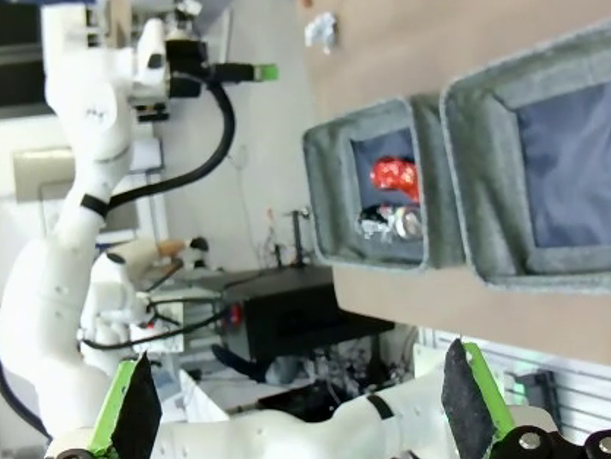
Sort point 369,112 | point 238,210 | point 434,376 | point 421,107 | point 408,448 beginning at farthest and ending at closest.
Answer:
point 238,210, point 434,376, point 408,448, point 369,112, point 421,107

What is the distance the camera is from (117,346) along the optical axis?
1.520 metres

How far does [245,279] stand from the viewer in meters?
2.184

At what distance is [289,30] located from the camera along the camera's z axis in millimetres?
2926

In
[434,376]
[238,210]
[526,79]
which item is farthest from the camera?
[238,210]

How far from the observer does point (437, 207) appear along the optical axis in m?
0.632

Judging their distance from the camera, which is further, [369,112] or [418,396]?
[418,396]

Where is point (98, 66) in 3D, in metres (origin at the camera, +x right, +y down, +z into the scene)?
(-0.296, -0.236, 0.717)

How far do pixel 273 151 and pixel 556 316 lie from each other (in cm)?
293.5

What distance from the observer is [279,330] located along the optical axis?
6.284 feet

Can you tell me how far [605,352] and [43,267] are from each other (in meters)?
0.720

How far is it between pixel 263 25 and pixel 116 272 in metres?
2.224

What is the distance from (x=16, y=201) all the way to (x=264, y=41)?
12.372 feet

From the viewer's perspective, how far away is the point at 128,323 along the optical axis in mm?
1604

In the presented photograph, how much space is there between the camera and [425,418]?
82.6cm

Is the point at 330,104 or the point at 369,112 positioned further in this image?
the point at 330,104

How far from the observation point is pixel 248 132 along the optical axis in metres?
3.742

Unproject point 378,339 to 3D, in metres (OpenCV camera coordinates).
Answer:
(0.356, 0.527, 2.548)

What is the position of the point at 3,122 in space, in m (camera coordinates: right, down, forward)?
(-3.358, -1.200, 5.296)

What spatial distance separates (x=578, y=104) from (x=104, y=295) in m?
1.392

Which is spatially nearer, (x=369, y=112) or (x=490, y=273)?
(x=490, y=273)

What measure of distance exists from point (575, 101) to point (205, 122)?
4.247 meters

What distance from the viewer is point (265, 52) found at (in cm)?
326.6
